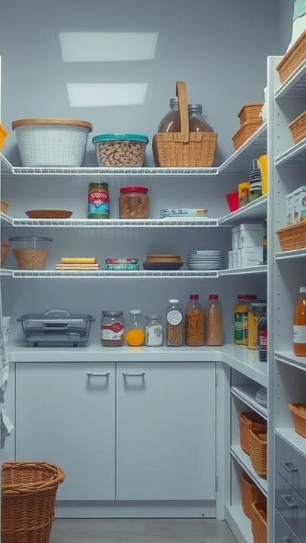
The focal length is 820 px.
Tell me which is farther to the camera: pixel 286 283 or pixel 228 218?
pixel 228 218

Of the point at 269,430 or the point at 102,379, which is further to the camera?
the point at 102,379

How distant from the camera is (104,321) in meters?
4.20

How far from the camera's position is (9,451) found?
151 inches

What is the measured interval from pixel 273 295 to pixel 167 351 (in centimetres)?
121

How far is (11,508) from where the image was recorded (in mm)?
3194

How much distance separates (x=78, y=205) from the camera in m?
4.38

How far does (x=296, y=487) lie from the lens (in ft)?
8.20

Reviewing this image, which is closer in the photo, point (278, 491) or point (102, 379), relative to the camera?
point (278, 491)

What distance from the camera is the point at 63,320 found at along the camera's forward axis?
13.3 feet

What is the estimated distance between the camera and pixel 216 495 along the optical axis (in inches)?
154

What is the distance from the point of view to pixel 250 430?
11.0 feet

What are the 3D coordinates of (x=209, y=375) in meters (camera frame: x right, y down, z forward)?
(0.27, 0.50, 3.92)

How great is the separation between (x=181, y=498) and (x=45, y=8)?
2632mm

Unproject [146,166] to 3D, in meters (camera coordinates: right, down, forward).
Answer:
(-0.03, -0.57, 4.45)

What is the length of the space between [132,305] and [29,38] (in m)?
1.53

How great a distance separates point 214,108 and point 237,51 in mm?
325

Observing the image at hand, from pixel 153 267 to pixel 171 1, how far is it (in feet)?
4.79

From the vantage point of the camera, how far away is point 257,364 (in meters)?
3.27

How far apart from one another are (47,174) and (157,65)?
86 cm

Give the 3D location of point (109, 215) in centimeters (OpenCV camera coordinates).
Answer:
(-23, -29, 431)
